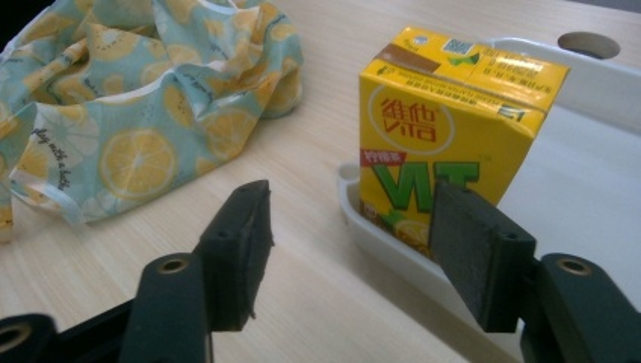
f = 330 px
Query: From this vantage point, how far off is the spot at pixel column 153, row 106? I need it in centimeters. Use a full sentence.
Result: The z-distance from the camera to the spot at pixel column 153, row 106 is 23.8 cm.
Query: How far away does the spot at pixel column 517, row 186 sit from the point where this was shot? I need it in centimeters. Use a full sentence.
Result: The depth of the spot at pixel column 517, row 186 is 21.9 cm.
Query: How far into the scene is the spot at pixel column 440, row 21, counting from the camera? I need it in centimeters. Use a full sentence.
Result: Seen from the camera, the spot at pixel column 440, row 21 lies at a depth of 35.7 cm.
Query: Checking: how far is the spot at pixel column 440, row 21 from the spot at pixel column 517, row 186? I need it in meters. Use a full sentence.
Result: The spot at pixel column 440, row 21 and the spot at pixel column 517, row 186 are 0.225 m apart.
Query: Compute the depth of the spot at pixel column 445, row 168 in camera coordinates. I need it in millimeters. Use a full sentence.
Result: The spot at pixel column 445, row 168 has a depth from the camera of 134 mm.
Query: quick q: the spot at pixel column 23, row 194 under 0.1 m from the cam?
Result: no
